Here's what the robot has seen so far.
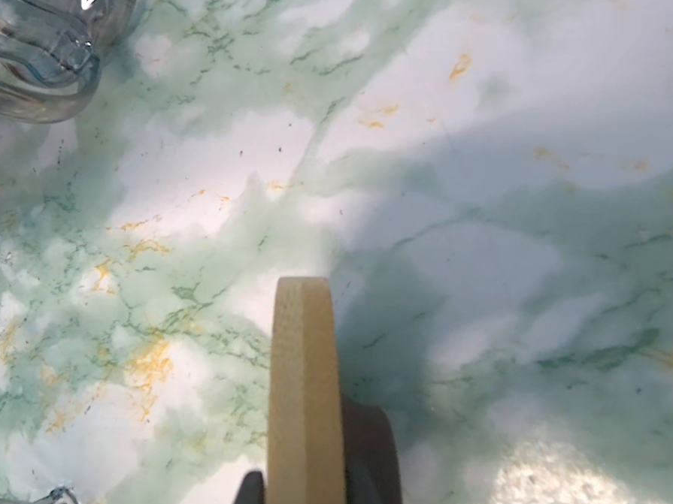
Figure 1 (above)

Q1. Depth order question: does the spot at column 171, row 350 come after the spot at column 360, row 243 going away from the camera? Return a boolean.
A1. True

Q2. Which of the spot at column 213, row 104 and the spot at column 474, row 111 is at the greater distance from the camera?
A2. spot at column 213, row 104

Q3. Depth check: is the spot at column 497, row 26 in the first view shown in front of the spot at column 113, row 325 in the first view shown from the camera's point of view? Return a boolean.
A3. True

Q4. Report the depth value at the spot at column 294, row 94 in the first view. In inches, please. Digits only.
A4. 6.6

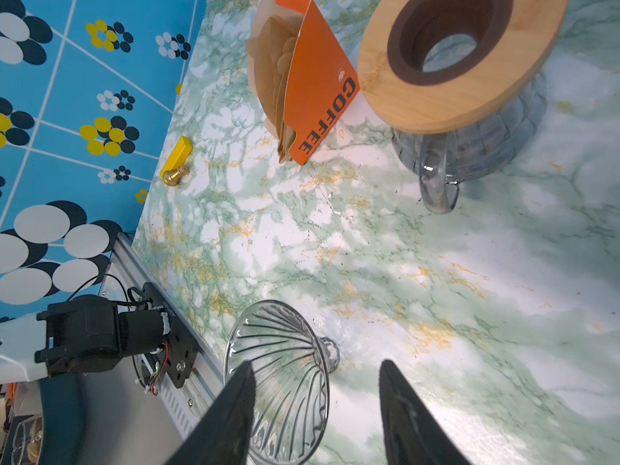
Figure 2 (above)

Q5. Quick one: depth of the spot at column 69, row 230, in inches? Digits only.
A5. 22.5

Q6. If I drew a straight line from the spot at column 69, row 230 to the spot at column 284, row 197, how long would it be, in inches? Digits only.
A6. 21.4

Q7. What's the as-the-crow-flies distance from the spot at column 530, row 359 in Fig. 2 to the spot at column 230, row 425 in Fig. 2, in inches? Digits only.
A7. 8.1

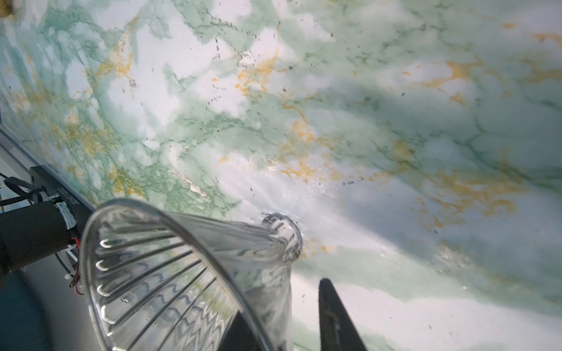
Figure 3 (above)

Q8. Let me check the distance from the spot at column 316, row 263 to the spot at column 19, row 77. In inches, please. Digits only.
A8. 17.2

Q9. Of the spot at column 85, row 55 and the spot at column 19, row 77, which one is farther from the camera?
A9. spot at column 19, row 77

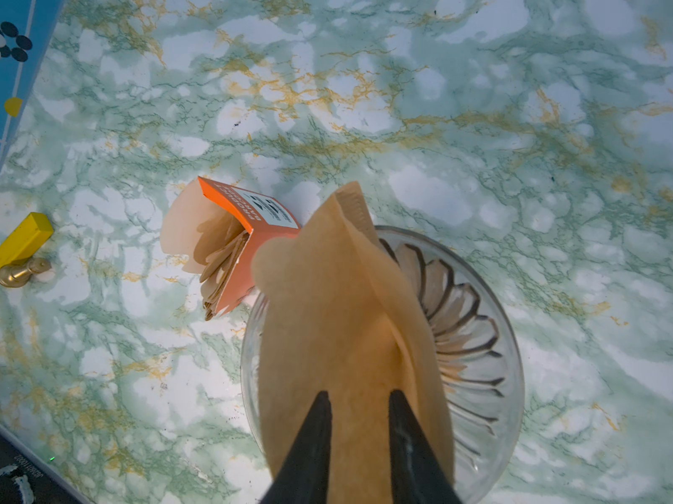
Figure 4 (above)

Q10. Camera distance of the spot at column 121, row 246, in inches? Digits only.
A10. 14.5

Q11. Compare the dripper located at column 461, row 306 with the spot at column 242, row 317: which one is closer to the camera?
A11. dripper located at column 461, row 306

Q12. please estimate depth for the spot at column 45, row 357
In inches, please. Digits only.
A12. 15.4

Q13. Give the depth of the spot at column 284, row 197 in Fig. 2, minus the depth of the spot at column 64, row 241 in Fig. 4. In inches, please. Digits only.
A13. -2.3

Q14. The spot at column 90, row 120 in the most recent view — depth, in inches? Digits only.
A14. 15.3

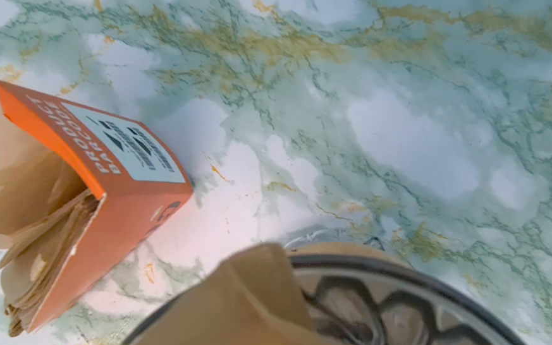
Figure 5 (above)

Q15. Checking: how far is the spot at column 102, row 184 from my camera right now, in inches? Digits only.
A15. 6.2

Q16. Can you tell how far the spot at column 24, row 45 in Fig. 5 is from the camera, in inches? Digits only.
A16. 11.6

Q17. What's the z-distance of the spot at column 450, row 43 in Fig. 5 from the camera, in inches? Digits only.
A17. 9.9

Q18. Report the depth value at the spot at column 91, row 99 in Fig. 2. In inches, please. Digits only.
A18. 20.6

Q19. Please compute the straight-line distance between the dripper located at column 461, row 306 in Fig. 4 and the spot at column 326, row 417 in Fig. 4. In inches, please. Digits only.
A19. 2.5

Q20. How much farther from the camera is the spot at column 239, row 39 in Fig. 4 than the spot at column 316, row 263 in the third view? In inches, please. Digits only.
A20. 7.3

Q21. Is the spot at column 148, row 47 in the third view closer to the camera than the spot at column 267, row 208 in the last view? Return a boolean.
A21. True

